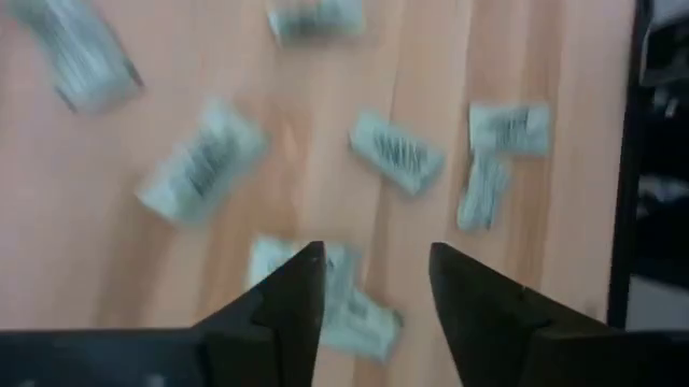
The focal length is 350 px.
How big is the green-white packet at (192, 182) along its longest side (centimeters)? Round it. That's around 6 cm.
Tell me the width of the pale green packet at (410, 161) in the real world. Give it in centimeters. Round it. Roughly 3 cm.
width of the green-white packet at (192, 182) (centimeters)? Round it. My estimate is 3 cm.
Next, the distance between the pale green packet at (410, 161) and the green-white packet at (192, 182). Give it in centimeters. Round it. Just about 12 cm.
